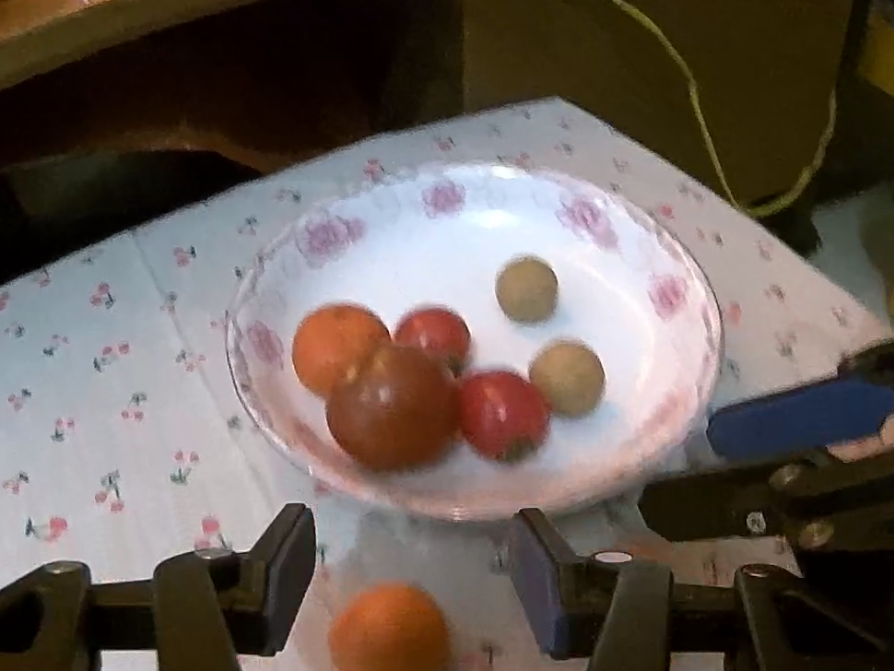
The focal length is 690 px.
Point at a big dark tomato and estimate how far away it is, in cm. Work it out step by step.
Location: (394, 407)
Edges: (350, 457), (447, 369)
Apparent size = √((447 - 350)² + (457 - 369)²) = 131 px
Real size ≈ 4.1 cm
Distance from the camera = focal length × real size / apparent size = 690 × 4.1 / 131 = 21.6 cm
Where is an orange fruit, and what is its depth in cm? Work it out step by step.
Location: (338, 346)
Edges: (297, 375), (368, 309)
Apparent size = √((368 - 297)² + (375 - 309)²) = 97 px
Real size ≈ 3.5 cm
Distance from the camera = focal length × real size / apparent size = 690 × 3.5 / 97 = 24.9 cm
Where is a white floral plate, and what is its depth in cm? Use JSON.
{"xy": [647, 452], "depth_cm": 20.4}
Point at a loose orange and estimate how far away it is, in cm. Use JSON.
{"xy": [391, 636], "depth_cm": 17.6}
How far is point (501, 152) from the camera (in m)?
0.380
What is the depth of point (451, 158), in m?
0.374
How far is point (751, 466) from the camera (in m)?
0.137
